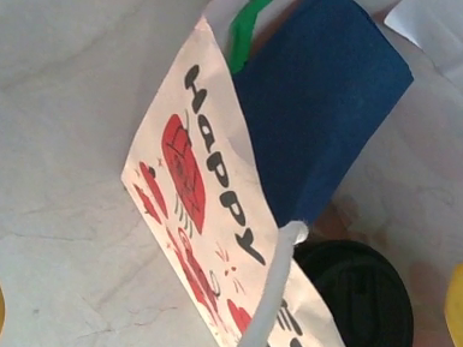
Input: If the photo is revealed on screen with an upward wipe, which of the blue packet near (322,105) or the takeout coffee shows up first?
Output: the takeout coffee
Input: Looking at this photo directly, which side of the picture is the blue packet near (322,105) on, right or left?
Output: right
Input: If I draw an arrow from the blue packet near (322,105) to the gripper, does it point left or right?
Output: left
